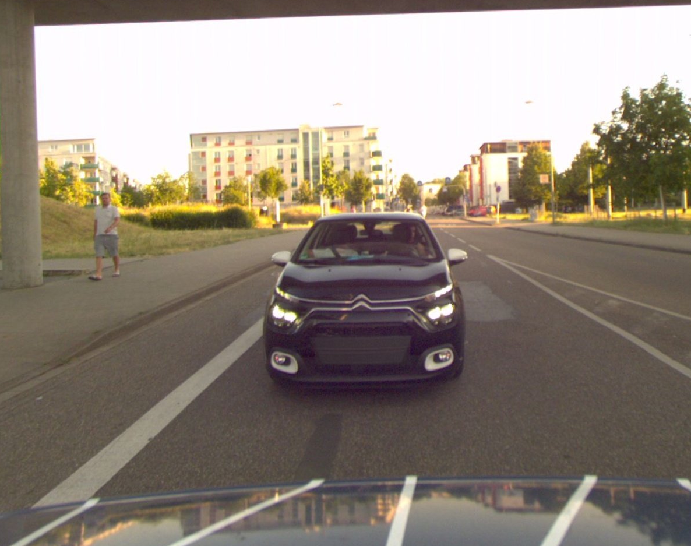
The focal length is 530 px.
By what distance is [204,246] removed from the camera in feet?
66.8

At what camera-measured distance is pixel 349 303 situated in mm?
4290

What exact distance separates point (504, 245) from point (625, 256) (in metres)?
5.58

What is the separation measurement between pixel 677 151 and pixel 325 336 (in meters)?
25.1

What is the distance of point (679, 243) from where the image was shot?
17.1m

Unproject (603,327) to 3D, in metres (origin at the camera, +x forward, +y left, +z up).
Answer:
(6.64, -3.40, -0.71)

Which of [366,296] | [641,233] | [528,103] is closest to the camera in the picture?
[366,296]

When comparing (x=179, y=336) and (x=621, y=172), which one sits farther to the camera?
(x=621, y=172)

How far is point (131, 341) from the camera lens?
23.7 feet

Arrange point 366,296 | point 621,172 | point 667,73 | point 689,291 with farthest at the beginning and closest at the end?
point 621,172 > point 667,73 > point 689,291 > point 366,296

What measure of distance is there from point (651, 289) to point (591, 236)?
579 inches

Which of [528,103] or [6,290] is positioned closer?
[6,290]

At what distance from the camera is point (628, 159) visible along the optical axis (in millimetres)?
25783

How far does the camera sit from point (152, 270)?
44.7ft

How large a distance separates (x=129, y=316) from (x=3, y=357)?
6.29ft

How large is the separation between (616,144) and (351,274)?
25547 millimetres

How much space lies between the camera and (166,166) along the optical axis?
241 feet

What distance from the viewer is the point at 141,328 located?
297 inches

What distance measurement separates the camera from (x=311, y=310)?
13.8 feet

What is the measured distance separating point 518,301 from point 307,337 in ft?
18.3

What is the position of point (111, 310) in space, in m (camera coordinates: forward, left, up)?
(8.75, 3.46, -0.51)

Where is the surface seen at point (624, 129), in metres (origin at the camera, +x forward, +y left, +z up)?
(26.15, -15.15, 7.68)

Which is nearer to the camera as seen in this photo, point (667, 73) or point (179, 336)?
point (179, 336)
